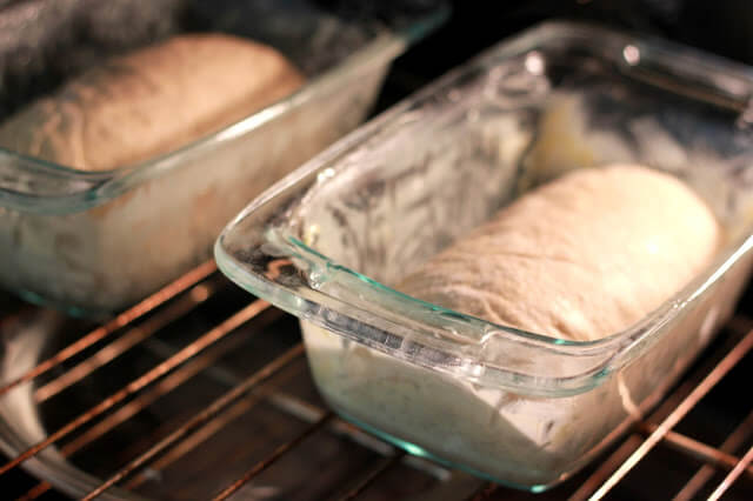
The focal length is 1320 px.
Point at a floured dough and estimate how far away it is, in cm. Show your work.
Pixel: (577, 254)
Endpoints: (400, 289), (715, 221)
Apparent size = sqrt((715 - 400)**2 + (289 - 221)**2) = 322 px
Actual size ~ 11.5 cm
Depth = focal length * actual size / apparent size = 1320 * 11.5 / 322 = 47.1 cm
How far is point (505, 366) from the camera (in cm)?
38.8
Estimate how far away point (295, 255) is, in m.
0.42
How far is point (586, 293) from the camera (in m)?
0.45
